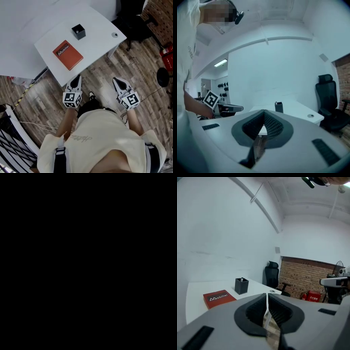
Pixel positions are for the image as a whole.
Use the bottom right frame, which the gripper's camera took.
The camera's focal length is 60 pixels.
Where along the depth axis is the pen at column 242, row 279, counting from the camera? 0.42 meters
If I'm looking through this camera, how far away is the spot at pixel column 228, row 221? 0.50 meters
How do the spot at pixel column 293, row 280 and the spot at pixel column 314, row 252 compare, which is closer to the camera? The spot at pixel column 314, row 252
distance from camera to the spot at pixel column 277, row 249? 1.63 meters
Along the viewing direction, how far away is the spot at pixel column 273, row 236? 1.42 meters
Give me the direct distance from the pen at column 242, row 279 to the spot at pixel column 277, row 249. 1.44 meters
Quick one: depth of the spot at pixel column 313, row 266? 1.34 meters
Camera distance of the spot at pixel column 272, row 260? 1.60 meters
